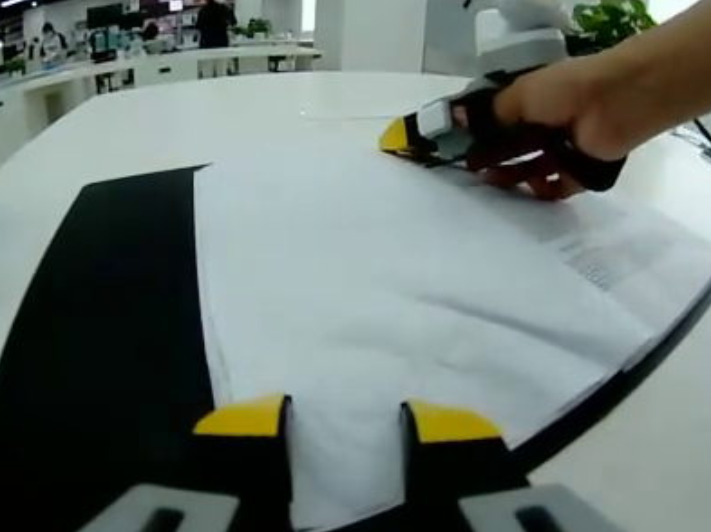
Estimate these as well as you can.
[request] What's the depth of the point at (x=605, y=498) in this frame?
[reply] Around 3.6in.
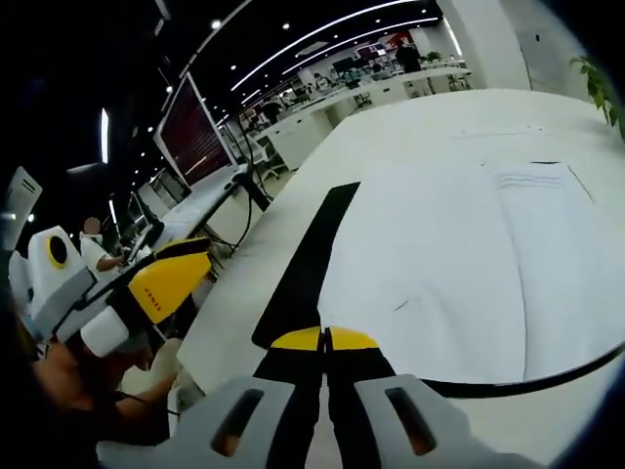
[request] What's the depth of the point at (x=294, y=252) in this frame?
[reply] Around 12.6in.
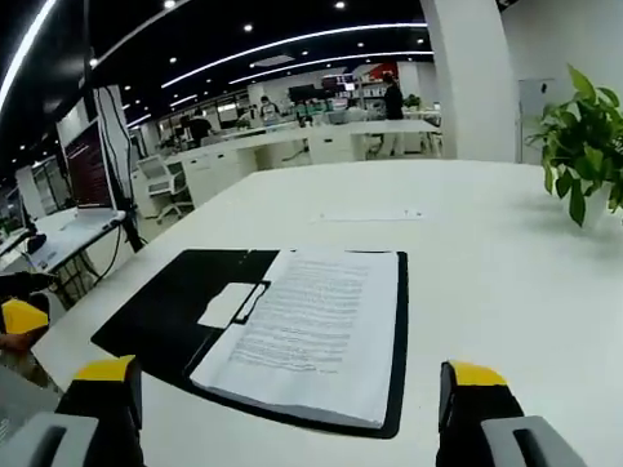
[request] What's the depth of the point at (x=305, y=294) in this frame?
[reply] Around 14.9in.
